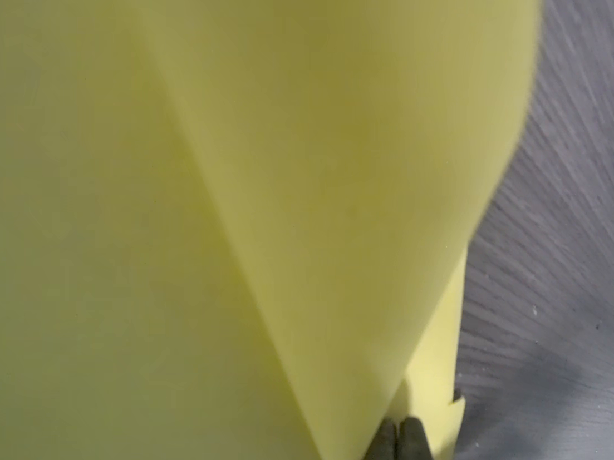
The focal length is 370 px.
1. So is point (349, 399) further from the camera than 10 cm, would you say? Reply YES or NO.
NO.
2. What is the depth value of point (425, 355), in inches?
About 4 in.
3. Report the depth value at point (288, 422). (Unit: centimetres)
About 8 cm.
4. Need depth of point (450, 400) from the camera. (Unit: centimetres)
About 10 cm.
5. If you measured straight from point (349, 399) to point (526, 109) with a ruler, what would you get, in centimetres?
About 7 cm.
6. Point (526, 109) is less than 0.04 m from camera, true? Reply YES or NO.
NO.
